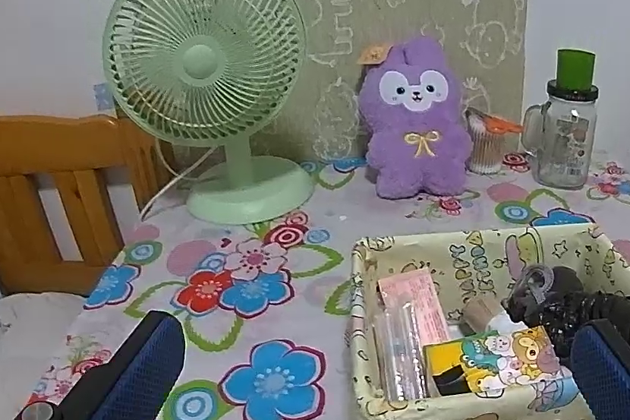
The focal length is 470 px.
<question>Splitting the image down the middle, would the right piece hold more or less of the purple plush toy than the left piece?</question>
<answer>more</answer>
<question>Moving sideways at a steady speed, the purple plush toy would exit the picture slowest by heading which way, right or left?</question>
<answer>left</answer>
